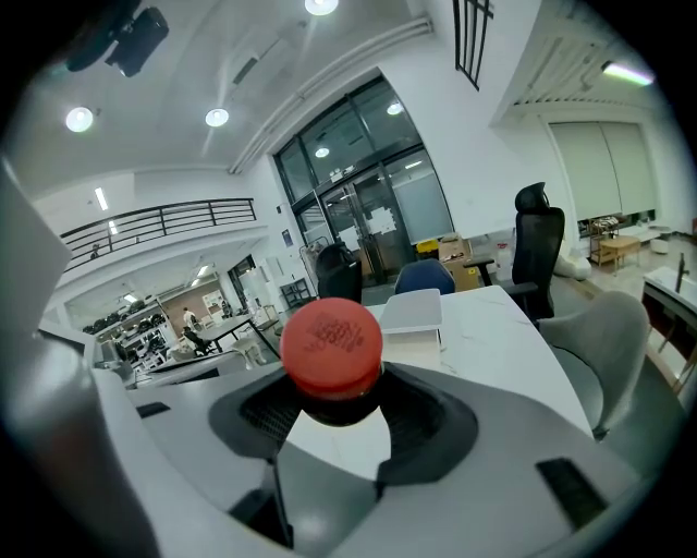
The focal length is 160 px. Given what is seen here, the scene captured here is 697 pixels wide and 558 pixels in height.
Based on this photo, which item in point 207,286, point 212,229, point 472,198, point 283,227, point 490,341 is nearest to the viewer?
point 490,341

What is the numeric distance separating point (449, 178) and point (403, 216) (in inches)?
44.00

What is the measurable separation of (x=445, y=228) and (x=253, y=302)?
6.18m

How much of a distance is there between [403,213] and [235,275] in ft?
19.74

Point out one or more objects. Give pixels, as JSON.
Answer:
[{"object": "small bottle", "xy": [330, 347]}]

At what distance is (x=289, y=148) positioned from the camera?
3656 millimetres

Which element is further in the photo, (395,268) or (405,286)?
(395,268)

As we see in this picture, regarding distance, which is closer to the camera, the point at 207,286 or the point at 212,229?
the point at 212,229

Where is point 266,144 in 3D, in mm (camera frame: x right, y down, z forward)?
(-2130, -3701, 3386)

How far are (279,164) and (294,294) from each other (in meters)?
3.84

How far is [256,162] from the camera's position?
150.72 inches

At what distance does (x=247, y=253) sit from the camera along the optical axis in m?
5.21

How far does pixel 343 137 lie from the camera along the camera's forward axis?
3.00m

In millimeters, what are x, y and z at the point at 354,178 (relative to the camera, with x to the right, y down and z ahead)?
(182, -2240, 3183)

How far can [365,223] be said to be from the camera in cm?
343.7

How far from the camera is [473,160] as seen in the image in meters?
1.92

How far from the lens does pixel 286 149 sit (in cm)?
368.9

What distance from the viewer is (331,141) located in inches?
123.78
